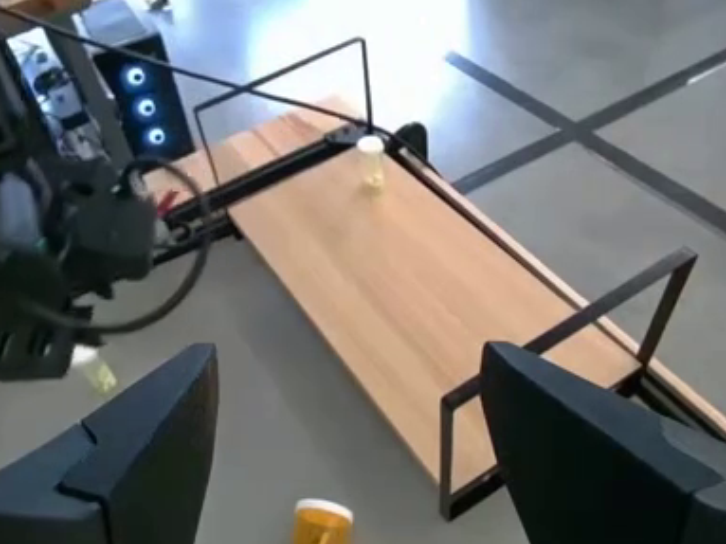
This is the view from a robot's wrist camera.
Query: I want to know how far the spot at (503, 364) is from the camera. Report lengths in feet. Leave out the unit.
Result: 0.3
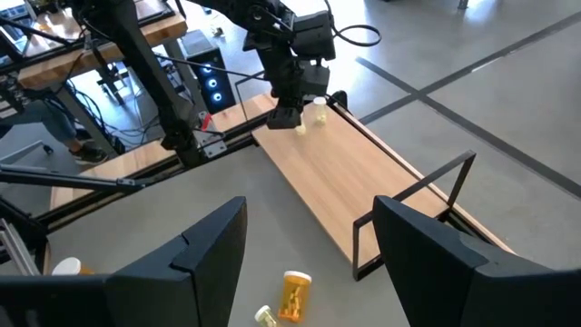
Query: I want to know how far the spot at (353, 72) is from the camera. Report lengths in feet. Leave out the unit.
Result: 7.9
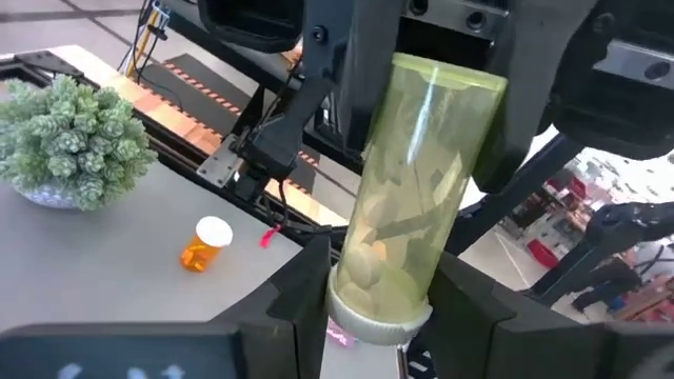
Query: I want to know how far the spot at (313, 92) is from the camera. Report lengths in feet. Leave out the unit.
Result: 1.7
